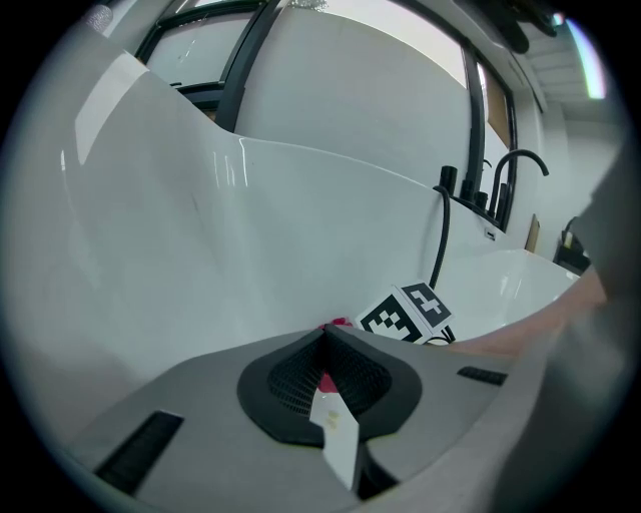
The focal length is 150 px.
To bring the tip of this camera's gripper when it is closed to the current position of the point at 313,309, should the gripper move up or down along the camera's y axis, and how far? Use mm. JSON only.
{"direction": "down", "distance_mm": 31}

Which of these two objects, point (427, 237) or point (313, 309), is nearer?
point (313, 309)

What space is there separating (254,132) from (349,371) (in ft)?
2.85

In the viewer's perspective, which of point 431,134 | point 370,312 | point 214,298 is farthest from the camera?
point 431,134

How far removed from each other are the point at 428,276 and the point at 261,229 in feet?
1.06

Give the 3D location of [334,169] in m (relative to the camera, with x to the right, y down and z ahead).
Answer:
(0.017, -0.126, 0.206)

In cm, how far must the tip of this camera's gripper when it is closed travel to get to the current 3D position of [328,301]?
12.5

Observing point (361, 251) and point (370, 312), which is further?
point (361, 251)

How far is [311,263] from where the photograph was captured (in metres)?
0.22

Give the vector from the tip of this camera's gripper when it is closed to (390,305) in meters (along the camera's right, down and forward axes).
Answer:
(0.061, -0.002, 0.033)

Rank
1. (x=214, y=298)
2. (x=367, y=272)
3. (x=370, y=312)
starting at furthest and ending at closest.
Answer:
1. (x=367, y=272)
2. (x=214, y=298)
3. (x=370, y=312)

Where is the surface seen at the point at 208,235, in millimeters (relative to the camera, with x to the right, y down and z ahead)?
(-153, -26, 175)

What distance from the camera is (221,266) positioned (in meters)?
0.18

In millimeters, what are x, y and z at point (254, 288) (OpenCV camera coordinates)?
(-97, 47, 203)

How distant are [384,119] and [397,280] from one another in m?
0.87

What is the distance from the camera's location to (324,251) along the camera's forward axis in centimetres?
22.2

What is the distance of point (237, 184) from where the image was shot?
0.18m

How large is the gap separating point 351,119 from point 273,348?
0.91m

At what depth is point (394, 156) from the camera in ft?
2.31

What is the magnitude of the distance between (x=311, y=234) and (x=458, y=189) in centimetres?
45.2

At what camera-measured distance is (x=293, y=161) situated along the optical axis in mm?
190

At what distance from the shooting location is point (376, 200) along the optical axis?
0.752ft

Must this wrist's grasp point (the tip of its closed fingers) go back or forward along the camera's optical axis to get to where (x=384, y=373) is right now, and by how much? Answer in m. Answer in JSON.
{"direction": "back", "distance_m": 0.054}

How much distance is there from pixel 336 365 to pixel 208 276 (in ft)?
0.64

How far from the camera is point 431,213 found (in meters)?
0.26

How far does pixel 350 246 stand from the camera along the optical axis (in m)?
0.23
